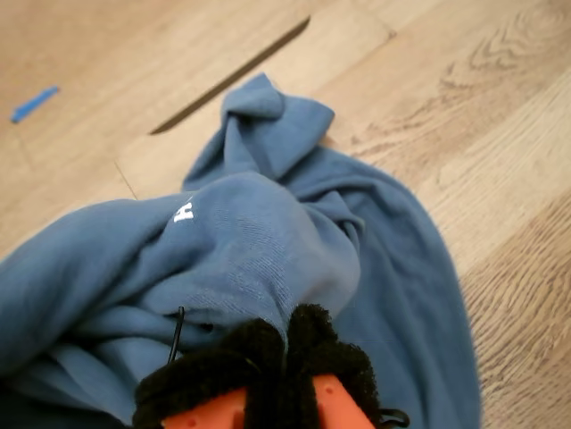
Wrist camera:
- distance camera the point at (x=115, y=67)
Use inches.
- Maybe 15.6 inches.
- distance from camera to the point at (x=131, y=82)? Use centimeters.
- I'd estimate 38.0 centimeters.
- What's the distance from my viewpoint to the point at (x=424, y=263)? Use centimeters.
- It's about 22.7 centimeters away.
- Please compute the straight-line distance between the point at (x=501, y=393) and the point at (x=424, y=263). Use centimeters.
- 9.8 centimeters or so.
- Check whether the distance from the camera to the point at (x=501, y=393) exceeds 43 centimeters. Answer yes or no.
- no
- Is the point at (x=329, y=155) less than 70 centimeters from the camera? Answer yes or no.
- yes
